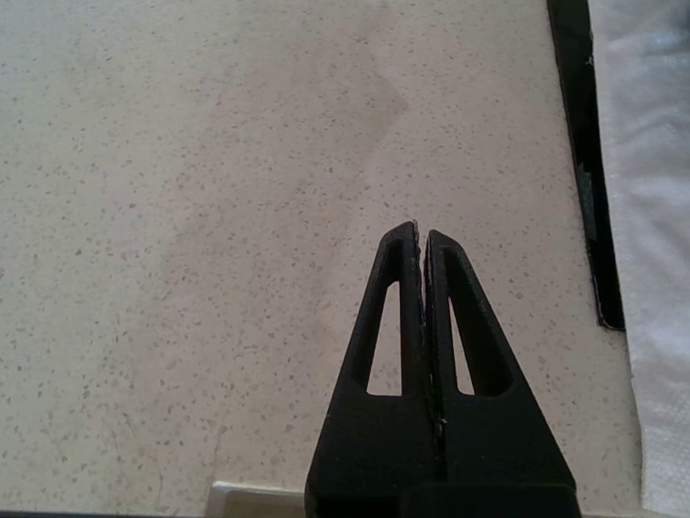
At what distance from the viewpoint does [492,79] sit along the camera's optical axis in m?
0.411

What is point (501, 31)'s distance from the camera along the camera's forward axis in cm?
44.3

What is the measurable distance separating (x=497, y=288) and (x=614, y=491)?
0.413 ft

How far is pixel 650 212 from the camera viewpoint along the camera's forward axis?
1.082 ft

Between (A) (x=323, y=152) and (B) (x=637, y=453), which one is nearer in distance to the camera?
(B) (x=637, y=453)

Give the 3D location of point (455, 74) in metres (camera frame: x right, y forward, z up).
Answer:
(0.091, 0.414, 0.151)

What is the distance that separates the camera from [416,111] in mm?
392

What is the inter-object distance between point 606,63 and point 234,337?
14.18 inches

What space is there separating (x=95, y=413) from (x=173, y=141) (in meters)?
0.195

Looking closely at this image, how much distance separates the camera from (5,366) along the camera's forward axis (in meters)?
0.295

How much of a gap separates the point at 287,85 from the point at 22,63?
217 mm

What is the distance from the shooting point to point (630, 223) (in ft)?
1.073

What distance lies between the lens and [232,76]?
16.24 inches

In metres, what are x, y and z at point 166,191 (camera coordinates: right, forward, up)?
(-0.121, 0.354, 0.046)

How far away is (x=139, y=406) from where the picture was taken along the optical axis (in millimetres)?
282

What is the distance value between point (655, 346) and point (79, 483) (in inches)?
12.79

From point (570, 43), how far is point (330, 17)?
0.688ft

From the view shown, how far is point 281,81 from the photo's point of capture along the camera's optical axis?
0.409 meters

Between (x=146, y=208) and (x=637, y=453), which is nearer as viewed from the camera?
(x=637, y=453)

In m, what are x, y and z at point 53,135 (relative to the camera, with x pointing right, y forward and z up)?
(-0.214, 0.382, 0.091)
